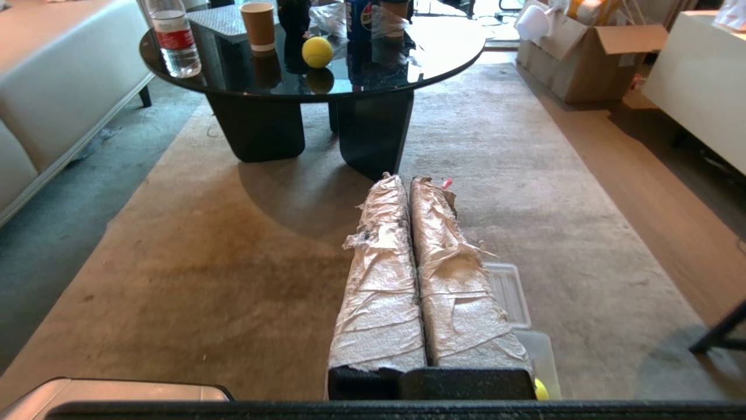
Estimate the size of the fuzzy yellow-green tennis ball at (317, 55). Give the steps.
Real span ≈ 6.5 cm
Endpoints: (317, 37), (317, 68)
Span in the image = 68 - 37 = 31 px
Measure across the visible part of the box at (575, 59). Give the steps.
Real span ≈ 58.1 cm
Endpoints: (518, 52), (638, 67)
Span in the image = sqrt((638 - 518)^2 + (67 - 52)^2) = 121 px
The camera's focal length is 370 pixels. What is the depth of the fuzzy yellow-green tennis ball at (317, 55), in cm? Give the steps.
Depth = focal length * real span / span in the image = 370 * 6.5 / 31 = 77.6 cm
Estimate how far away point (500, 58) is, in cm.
208.0
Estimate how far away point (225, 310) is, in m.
0.889
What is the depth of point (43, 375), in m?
0.775
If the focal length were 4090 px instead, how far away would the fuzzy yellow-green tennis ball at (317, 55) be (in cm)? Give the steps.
Depth = focal length * real span / span in the image = 4090 * 6.5 / 31 = 857.6 cm
